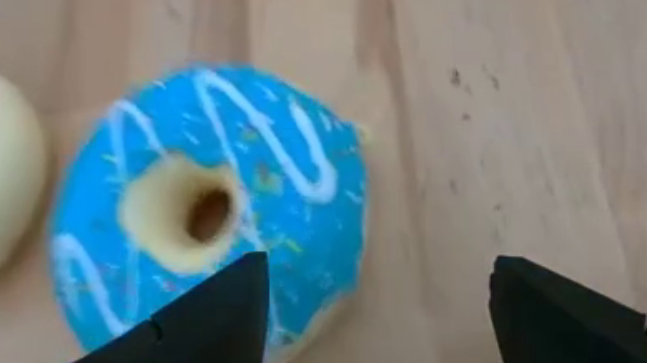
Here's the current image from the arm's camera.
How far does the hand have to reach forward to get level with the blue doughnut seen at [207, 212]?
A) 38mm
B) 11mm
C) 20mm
A) 38mm
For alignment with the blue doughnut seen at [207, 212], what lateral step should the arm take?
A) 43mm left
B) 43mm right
A) 43mm left
